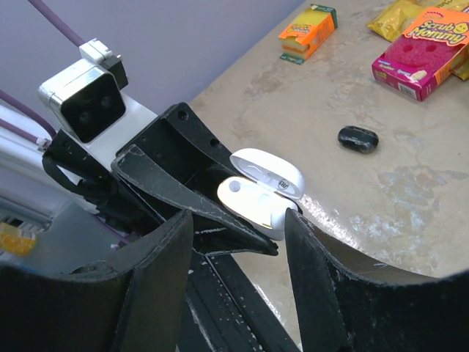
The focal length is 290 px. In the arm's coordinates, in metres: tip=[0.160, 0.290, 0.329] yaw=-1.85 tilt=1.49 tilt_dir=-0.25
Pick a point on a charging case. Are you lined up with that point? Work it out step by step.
Charging case: at (259, 197)
Spot straight below the gripper: (263, 242)
Gap right in the picture ≈ 0.004 m
Gap up in the picture ≈ 0.021 m
Picture right, in the arm's axes = (cos(yaw), sin(yaw)) = (cos(-1.85), sin(-1.85)) = (-0.276, -0.961)
Picture up, in the arm's axes = (-sin(yaw), cos(yaw)) = (0.961, -0.276)
Move = gap right × picture right + gap up × picture up = 0.004 × (-0.276, -0.961) + 0.021 × (0.961, -0.276) = (0.019, -0.010) m
New position = tip + move = (0.160, 0.290) + (0.019, -0.010) = (0.179, 0.280) m
Length of the move = √(0.019² + (-0.010)²) = 0.021 m
Lined up (within 0.02 m)? 0.021 ≥ 0.02, so no
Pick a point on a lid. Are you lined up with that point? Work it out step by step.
Lid: at (264, 168)
Spot straight below the gripper: (263, 242)
Gap right in the picture ≈ 0.012 m
Gap up in the picture ≈ 0.033 m
Picture right, in the arm's axes = (cos(yaw), sin(yaw)) = (cos(-1.85), sin(-1.85)) = (-0.276, -0.961)
Picture up, in the arm's axes = (-sin(yaw), cos(yaw)) = (0.961, -0.276)
Move = gap right × picture right + gap up × picture up = 0.012 × (-0.276, -0.961) + 0.033 × (0.961, -0.276) = (0.028, -0.021) m
New position = tip + move = (0.160, 0.290) + (0.028, -0.021) = (0.188, 0.269) m
Length of the move = √(0.028² + (-0.021)²) = 0.035 m
Lined up (within 0.02 m)? 0.035 ≥ 0.02, so no
